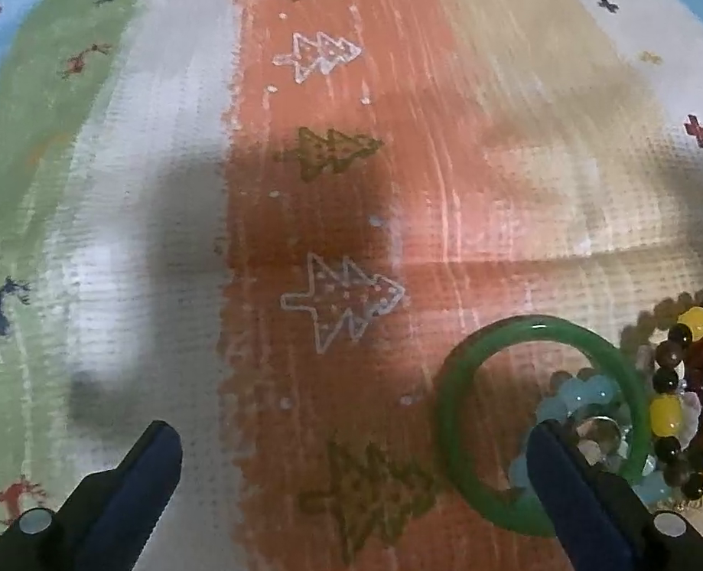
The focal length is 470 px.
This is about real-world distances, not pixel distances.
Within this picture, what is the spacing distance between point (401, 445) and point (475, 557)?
44 millimetres

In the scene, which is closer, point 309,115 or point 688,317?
point 688,317

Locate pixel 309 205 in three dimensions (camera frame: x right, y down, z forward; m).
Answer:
(-0.015, -0.030, 0.172)

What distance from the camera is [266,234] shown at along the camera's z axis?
16.7 cm

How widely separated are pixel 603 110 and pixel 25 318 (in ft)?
0.89

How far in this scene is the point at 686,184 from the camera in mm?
173

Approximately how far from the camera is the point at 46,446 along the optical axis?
0.460ft

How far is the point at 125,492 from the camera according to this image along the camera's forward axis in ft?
0.25

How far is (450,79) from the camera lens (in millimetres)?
200

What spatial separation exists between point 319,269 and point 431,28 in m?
0.15

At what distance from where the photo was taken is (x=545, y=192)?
0.573 ft

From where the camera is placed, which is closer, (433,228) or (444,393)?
(444,393)

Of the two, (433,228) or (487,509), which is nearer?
(487,509)

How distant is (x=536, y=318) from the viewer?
6.13 inches

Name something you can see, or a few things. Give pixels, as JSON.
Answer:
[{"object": "pale blue beaded bracelet", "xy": [584, 394]}, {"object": "smooth green jade-like bangle", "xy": [453, 400]}]

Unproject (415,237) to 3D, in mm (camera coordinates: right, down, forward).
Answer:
(23, -17, 168)

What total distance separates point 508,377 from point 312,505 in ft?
0.25

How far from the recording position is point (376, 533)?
0.420ft
